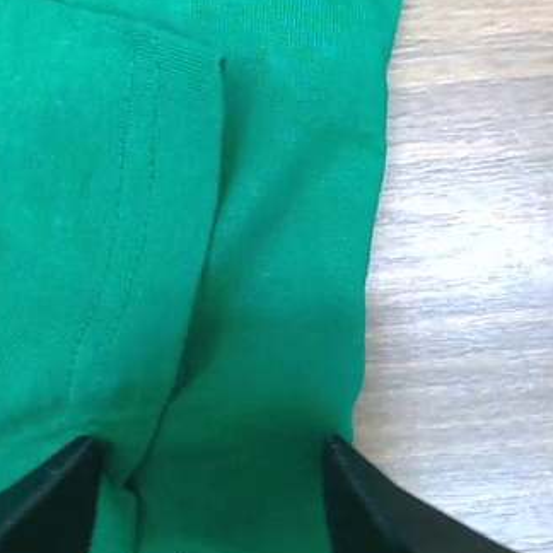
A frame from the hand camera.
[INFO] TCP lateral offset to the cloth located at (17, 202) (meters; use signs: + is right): -0.041
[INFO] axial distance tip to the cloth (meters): 0.041
